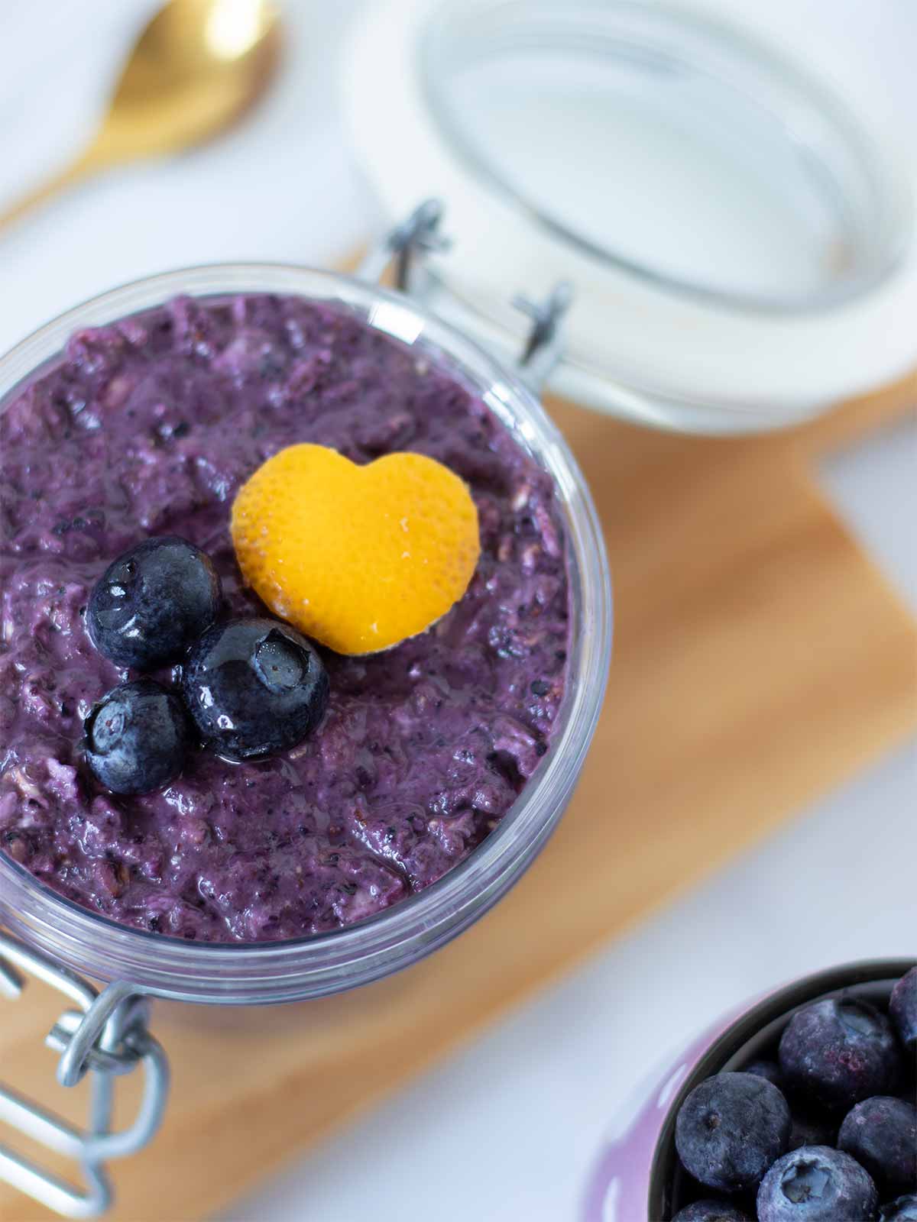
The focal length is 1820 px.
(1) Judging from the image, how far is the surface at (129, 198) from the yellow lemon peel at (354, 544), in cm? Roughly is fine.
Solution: I'd say 13 cm.
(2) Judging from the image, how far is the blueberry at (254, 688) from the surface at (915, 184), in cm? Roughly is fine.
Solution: I'd say 16 cm.
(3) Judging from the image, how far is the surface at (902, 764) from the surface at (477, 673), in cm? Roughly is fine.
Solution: I'd say 10 cm.
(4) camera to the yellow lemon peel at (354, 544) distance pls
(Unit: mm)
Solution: Around 209 mm.
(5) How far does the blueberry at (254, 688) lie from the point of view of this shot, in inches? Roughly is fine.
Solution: Approximately 8 in.
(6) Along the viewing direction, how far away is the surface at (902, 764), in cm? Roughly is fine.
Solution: 29 cm.
